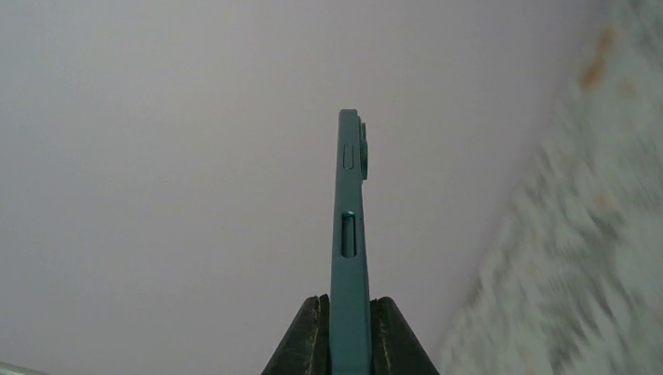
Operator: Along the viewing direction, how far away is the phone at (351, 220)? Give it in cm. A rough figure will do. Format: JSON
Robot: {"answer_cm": 10}
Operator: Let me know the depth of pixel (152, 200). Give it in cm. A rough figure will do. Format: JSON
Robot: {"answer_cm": 53}
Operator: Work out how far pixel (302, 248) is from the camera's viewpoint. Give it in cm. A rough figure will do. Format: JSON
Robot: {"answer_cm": 55}
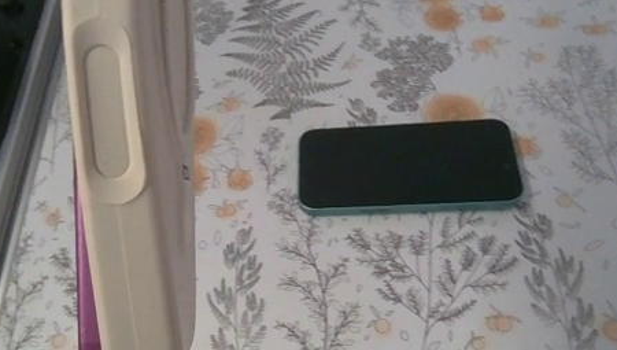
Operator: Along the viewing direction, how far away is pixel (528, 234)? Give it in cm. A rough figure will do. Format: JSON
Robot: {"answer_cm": 38}
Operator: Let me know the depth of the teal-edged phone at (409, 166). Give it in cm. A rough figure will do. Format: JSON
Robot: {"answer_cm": 41}
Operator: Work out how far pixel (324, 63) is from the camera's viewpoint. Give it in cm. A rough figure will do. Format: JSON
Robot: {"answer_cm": 48}
